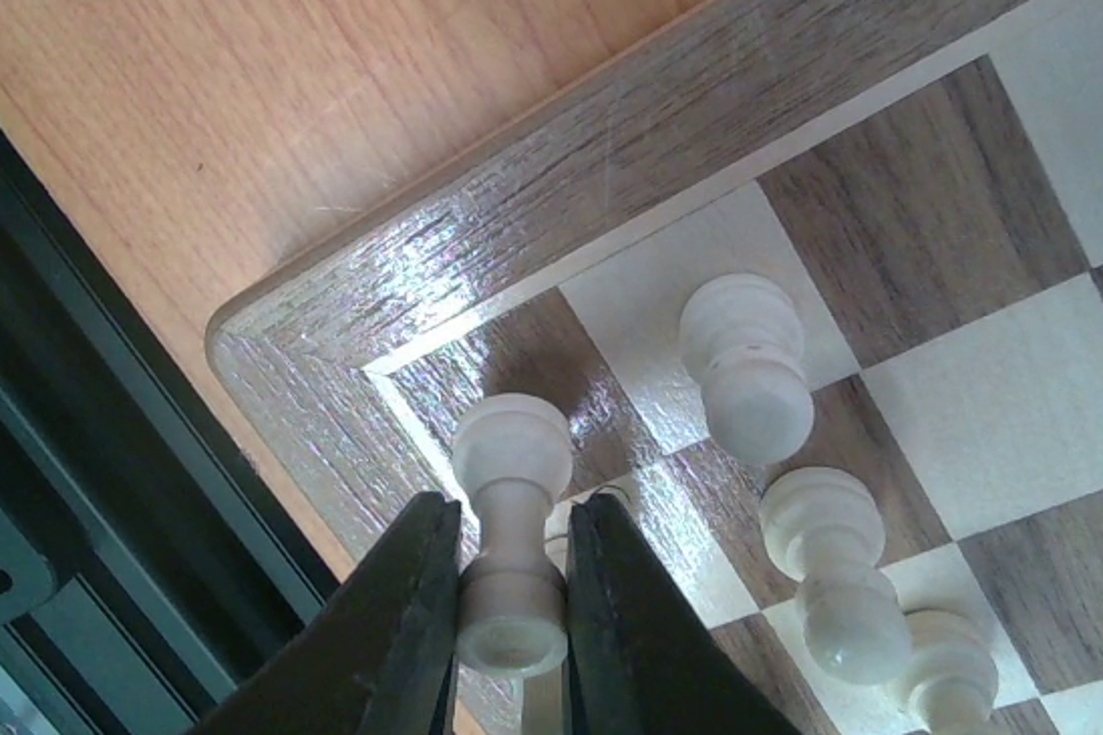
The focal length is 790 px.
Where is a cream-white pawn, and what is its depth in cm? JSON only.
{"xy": [822, 522], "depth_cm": 10.4}
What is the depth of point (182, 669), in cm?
18.6
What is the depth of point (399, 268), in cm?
11.3
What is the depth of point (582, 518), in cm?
8.3
